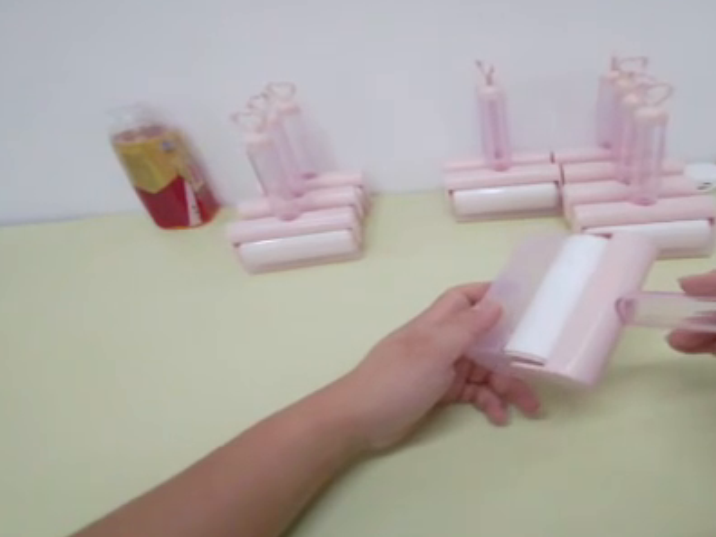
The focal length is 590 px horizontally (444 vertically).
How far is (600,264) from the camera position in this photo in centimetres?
31.2

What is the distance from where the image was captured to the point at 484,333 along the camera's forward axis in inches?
12.78

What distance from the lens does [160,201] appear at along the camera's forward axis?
693 millimetres

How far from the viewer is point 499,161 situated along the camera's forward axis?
0.575 metres

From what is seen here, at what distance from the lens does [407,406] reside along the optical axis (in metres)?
0.313

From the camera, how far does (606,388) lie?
1.194ft

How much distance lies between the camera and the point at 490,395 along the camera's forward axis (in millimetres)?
367

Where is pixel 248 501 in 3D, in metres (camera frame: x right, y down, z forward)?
(-0.048, 0.142, 0.293)

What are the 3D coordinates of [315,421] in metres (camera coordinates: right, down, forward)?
(-0.019, 0.102, 0.312)

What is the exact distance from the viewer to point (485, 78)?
517mm

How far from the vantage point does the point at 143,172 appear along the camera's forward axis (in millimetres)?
663

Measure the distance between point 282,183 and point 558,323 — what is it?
33.0 centimetres

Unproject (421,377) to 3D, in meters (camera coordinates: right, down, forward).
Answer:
(0.035, 0.075, 0.311)
